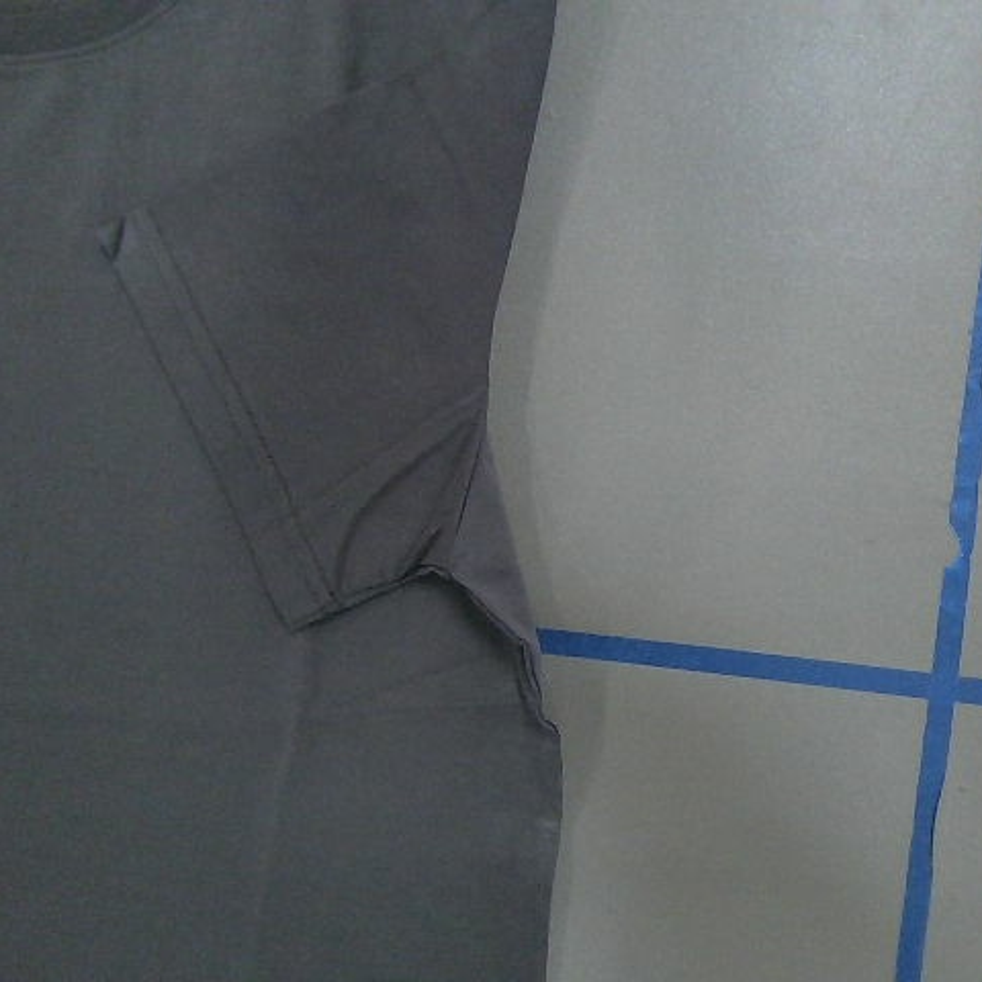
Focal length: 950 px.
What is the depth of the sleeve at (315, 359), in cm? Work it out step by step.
Actual size ≈ 19.8 cm
Edges: (306, 625), (325, 112)
Apparent size = √((325 - 306)² + (625 - 112)²) = 513 px
Depth = focal length × actual size / apparent size = 950 × 19.8 / 513 = 36.7 cm
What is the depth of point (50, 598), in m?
0.37
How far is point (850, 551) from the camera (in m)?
0.36
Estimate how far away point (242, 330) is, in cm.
36.6
